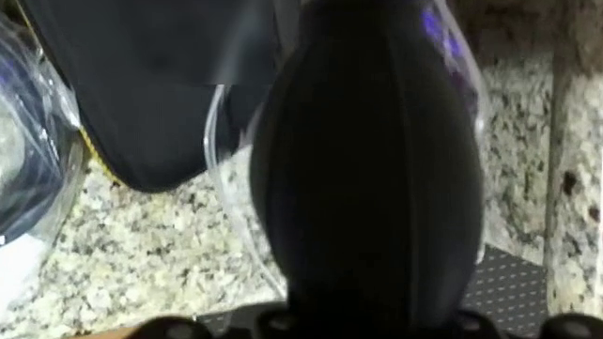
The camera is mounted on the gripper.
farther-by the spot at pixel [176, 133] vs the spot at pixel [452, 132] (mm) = 164
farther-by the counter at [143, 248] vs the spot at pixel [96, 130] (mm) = 73
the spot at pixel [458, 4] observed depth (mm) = 407
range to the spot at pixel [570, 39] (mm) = 322
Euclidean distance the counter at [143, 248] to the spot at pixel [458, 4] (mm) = 221
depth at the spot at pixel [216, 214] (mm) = 372
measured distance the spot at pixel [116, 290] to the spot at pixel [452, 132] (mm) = 267
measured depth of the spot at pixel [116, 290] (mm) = 357
